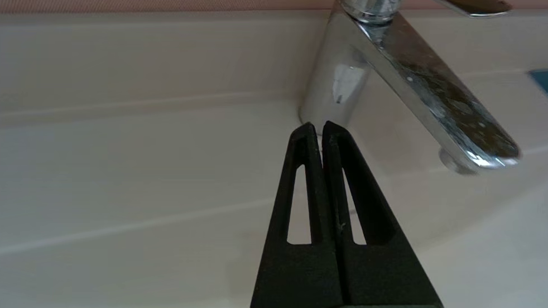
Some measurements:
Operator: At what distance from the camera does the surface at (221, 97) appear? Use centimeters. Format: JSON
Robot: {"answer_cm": 34.3}
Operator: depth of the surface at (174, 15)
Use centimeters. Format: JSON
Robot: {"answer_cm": 28.2}
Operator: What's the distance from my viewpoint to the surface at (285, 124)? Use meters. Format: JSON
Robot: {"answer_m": 0.344}
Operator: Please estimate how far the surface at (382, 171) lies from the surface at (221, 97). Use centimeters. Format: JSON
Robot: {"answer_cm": 16.4}
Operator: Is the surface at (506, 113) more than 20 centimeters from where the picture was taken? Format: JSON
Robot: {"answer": true}
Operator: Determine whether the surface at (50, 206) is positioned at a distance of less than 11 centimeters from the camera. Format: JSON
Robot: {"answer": false}
